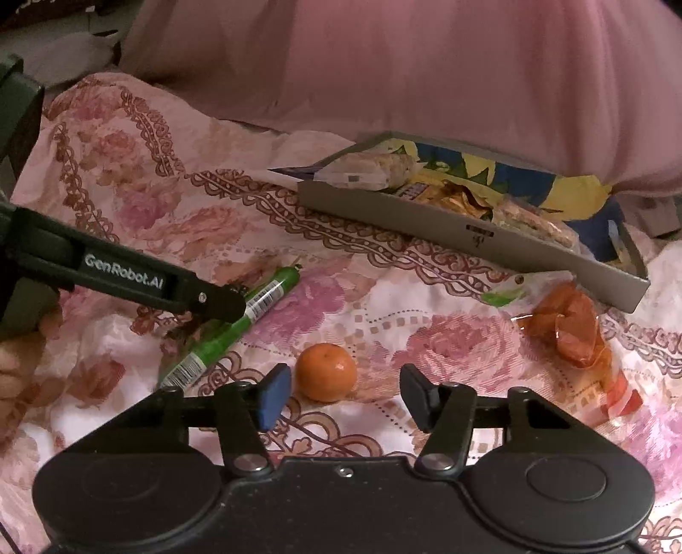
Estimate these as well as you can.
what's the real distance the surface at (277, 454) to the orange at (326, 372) around 0.051 m
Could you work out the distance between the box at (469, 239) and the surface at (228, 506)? around 0.255 m
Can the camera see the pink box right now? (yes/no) no
